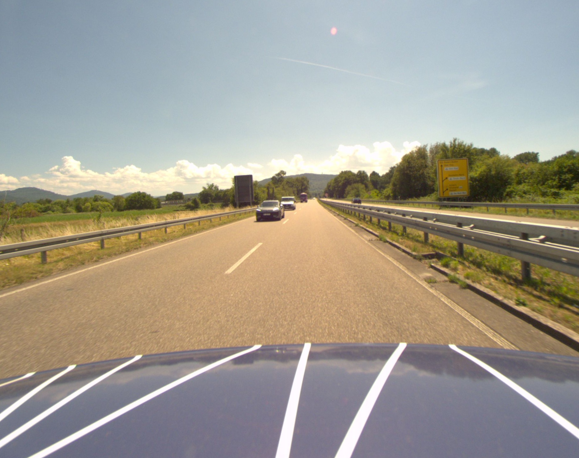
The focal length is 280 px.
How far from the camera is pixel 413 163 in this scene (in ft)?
154

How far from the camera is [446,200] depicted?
3400 centimetres

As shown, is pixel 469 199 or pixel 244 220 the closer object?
pixel 244 220

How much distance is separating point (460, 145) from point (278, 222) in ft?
95.3

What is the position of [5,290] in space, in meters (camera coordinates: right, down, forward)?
(-5.63, 1.18, 6.18)

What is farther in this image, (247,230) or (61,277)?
(247,230)

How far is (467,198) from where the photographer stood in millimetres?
30668

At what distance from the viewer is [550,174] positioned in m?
27.3

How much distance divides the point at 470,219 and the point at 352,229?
9.84 metres

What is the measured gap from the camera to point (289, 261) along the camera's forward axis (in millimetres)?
7667

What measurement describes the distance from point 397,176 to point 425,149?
6.71 metres

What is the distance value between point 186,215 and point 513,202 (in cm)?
2870

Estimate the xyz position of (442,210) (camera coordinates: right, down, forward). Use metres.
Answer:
(15.55, -1.82, 27.33)

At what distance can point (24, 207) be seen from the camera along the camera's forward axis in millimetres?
19019

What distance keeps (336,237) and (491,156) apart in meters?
41.8

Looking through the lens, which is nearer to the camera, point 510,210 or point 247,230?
point 247,230

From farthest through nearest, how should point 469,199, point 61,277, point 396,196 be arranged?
point 396,196
point 469,199
point 61,277

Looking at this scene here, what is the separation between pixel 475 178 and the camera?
29120 mm

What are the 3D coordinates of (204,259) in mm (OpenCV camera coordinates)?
(-2411, 868, 8512)

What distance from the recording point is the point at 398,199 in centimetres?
4983

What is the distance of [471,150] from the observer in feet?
111

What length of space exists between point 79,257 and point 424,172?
157 ft

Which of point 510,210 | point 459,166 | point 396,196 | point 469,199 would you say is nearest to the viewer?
point 510,210
